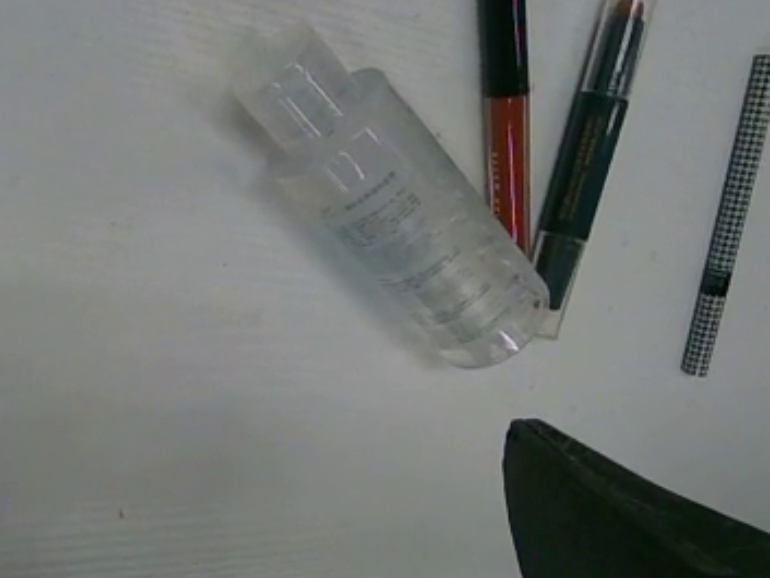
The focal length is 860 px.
Q1. Pretend the robot grabs the red pencil seen at column 504, row 103 and brings it to the checkered pencil seen at column 731, row 212. Does the gripper carry it left or right in the frame?
a. left
b. right
A1. b

Q2. Moving the checkered pencil seen at column 731, row 212 toward the dark green pencil seen at column 594, row 149: is that a move to the left or to the right in this view?
a. left
b. right
A2. a

Q3. Which vertical direction in the image is the checkered pencil seen at column 731, row 212 from the red pencil seen at column 504, row 103? Pick up or down.
a. down
b. up
A3. a

